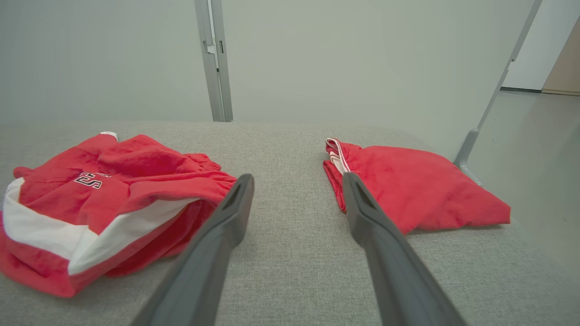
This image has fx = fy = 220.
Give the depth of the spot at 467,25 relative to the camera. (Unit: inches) 26.7 inches.
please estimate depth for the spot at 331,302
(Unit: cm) 18.9 centimeters.
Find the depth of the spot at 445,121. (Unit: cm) 86.5 centimeters.
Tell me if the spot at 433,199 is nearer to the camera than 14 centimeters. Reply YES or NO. NO.
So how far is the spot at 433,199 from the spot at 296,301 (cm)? 19.1 centimeters.
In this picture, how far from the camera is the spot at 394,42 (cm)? 70.6 centimeters.
